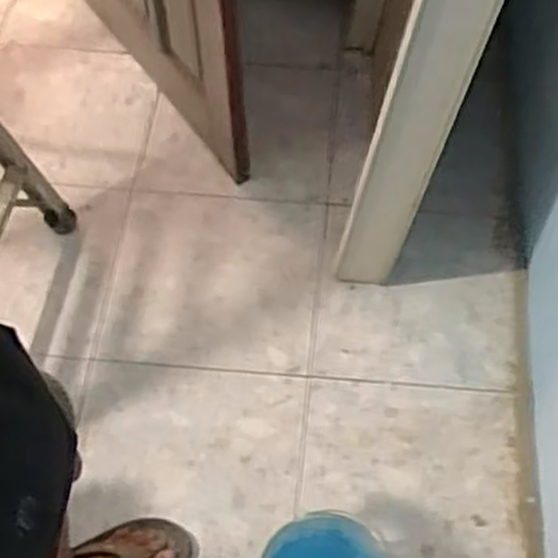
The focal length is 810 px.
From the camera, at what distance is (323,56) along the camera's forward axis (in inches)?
74.74

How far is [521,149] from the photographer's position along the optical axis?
5.695 feet

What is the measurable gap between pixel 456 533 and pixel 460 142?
0.906 metres

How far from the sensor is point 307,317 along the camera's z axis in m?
1.542

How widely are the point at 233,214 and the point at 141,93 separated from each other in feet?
1.387

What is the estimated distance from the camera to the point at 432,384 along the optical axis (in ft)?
4.784

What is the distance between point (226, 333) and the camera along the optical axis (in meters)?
1.525

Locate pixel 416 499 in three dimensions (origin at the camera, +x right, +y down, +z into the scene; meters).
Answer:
(0.231, 0.370, 1.332)

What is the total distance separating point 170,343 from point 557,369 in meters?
0.705

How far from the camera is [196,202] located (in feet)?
5.648

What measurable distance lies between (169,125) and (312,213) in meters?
0.404

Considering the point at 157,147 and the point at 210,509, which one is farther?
the point at 157,147

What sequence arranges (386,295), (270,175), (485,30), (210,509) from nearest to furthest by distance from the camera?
(485,30)
(210,509)
(386,295)
(270,175)

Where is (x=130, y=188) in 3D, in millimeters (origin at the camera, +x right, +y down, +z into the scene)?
(-311, -189, 1754)

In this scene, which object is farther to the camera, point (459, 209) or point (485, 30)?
point (459, 209)

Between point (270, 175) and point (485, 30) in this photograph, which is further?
point (270, 175)

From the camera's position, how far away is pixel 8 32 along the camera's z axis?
209.5 cm

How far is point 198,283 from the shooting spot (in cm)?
160.9

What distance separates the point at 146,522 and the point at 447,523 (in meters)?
0.495

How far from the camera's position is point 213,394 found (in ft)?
4.773

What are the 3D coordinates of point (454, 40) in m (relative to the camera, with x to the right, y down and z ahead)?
(0.245, -0.330, 1.160)

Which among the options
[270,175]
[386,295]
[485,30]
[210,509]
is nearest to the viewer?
[485,30]

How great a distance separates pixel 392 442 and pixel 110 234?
2.397ft
